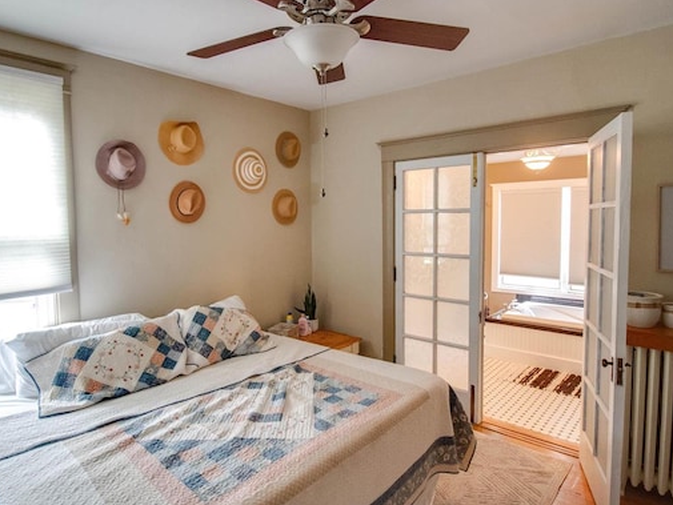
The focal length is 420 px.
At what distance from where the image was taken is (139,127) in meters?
2.55

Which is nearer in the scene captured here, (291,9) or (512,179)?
(291,9)

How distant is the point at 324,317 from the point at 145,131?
2.15 m

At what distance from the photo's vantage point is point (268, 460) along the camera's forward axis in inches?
54.9

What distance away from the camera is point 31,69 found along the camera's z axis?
2064 mm

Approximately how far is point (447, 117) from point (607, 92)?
931 millimetres

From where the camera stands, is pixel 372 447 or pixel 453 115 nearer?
pixel 372 447

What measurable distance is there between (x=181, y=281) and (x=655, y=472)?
116 inches

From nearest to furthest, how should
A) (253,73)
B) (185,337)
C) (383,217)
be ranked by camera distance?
(185,337)
(253,73)
(383,217)

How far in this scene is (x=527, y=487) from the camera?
7.84 ft

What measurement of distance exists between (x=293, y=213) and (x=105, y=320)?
72.1 inches

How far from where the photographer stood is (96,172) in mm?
2352

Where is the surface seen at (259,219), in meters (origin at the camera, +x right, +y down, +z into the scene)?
(-0.64, -0.27, 3.38)

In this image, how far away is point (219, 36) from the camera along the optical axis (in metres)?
2.17

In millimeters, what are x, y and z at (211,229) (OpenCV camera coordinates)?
(-935, -168, 3025)

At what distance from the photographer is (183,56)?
245 cm

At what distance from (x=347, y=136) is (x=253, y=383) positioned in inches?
89.8

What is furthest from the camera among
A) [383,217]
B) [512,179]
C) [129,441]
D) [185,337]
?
[512,179]

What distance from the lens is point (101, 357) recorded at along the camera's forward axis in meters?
1.90

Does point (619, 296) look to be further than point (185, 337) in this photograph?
No

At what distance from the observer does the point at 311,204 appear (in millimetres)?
3844

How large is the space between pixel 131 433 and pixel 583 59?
120 inches

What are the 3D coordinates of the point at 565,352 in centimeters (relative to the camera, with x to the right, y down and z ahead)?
(221, 97, 420)
